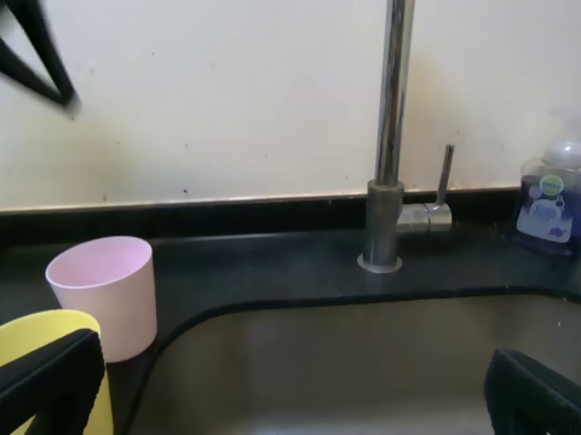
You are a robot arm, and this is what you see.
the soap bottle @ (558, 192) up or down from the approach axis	down
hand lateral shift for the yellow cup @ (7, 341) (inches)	left by 7
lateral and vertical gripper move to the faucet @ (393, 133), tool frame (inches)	right by 3, down by 1
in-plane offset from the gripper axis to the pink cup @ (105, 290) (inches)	left by 5, down by 4
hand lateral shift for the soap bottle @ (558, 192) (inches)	right by 11
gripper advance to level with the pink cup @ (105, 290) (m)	0.15
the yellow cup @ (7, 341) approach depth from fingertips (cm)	10
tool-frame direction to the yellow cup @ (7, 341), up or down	down
